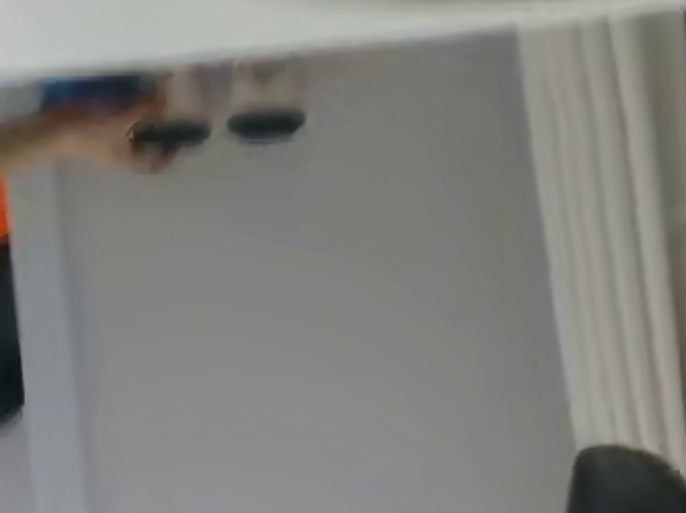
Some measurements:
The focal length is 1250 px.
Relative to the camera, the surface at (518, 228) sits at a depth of 136 centimetres.
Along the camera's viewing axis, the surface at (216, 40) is 55 centimetres out.
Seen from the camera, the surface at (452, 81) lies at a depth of 138 centimetres.
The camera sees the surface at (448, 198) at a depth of 137 centimetres.
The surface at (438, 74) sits 138 centimetres from the camera.
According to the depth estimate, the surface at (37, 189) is 138 centimetres from the camera.
